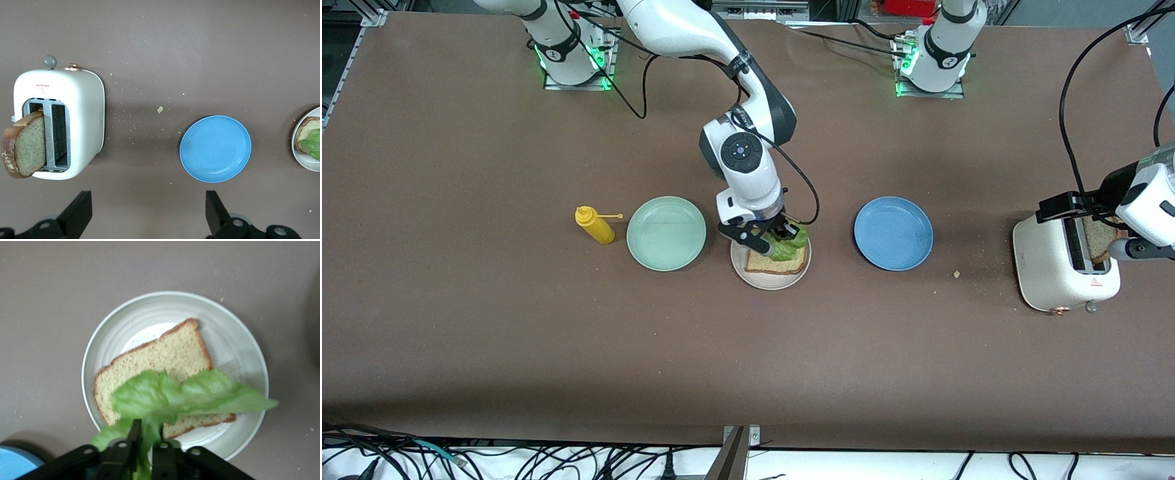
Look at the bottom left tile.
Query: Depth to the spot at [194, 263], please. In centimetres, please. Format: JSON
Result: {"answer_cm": 20.5}
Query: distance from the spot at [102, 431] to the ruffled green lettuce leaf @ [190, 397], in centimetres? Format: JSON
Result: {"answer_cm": 8.3}
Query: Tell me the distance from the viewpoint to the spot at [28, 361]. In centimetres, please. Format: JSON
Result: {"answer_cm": 27.5}
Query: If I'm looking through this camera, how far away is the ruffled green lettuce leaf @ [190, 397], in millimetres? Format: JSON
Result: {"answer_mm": 164}
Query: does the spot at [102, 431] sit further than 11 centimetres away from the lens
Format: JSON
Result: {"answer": true}
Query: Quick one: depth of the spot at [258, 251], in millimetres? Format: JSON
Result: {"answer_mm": 190}
